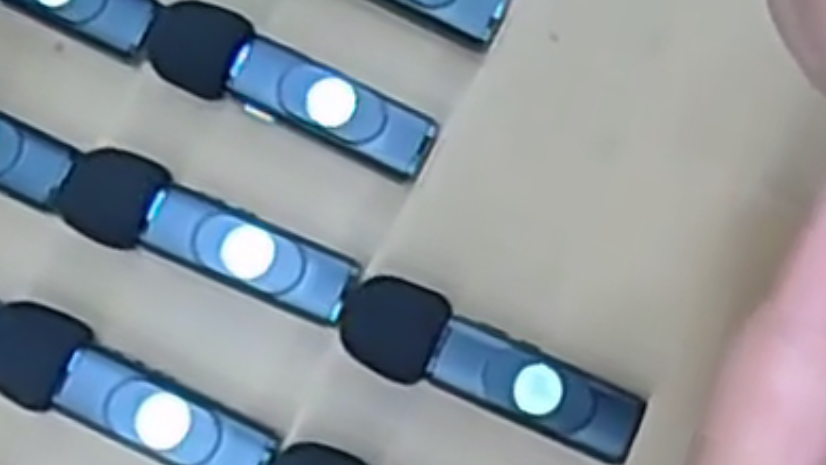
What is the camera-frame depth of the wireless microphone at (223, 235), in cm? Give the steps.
Opposite edges: (64, 179), (347, 292)
Actual span across the view ≈ 6.5 cm
Apparent span = √((347 − 64)² + (292 − 179)²) = 305 px
Focal length ≈ 1410 px
Depth = focal length × actual span / apparent span = 1410 × 6.5 / 305 = 30.0 cm
